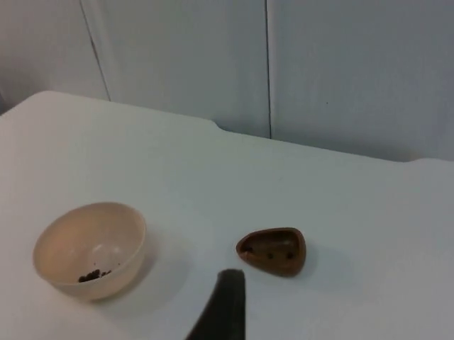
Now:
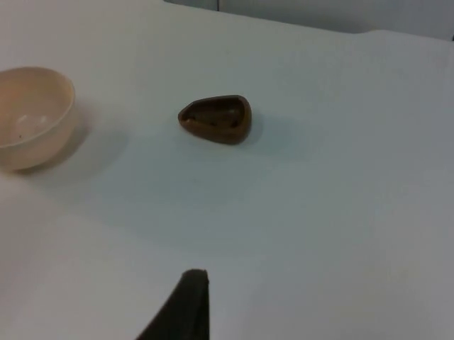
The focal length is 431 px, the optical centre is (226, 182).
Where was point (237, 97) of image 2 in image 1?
[291, 230]
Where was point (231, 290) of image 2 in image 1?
out of view
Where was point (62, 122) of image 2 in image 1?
[134, 258]
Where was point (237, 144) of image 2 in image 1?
[293, 277]
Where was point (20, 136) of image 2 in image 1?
[95, 264]
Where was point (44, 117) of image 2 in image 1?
[117, 246]
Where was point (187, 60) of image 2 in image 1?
[244, 188]
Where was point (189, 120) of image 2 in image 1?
[246, 253]
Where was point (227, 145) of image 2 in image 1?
[283, 277]
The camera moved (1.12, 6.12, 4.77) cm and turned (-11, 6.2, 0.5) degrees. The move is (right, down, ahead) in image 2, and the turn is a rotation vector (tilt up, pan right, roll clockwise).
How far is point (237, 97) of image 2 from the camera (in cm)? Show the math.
In image 1: (291, 230)
Lens distortion: small
With the camera's turn undone = (291, 230) rotated by (11, -6.2, -0.5) degrees = (244, 146)
Shift in y = 146 - 97 = 49 px
Pixels from centre = 146 - 182 = -36 px
Depth = (focal length · move down - pixels from centre · move ahead) / shift = (431 · 6.12 - (-36) · 4.77) / 49 = (2637.72 - (-171.72)) / 49 = 2809.44 / 49 = 57.3 cm
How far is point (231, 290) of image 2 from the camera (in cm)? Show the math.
In image 1: out of view, so can't triangulate
Estimated depth ≈ 41.5 cm
